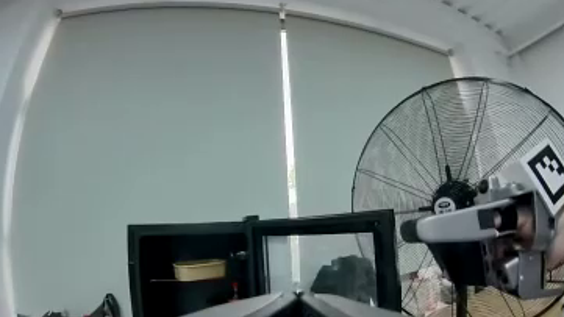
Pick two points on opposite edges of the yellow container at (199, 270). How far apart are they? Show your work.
Real span ~ 15.6 cm
Edges: (173, 272), (225, 268)
Apparent span = sqrt((225 - 173)**2 + (272 - 268)**2) = 52 px
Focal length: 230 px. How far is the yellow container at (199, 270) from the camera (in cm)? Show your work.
Depth = focal length * real span / apparent span = 230 * 15.6 / 52 = 69.0 cm
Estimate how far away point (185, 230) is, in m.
0.621
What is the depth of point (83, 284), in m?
0.953
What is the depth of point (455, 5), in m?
1.658
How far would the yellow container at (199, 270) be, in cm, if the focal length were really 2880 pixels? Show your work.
Depth = focal length * real span / apparent span = 2880 * 15.6 / 52 = 864.0 cm
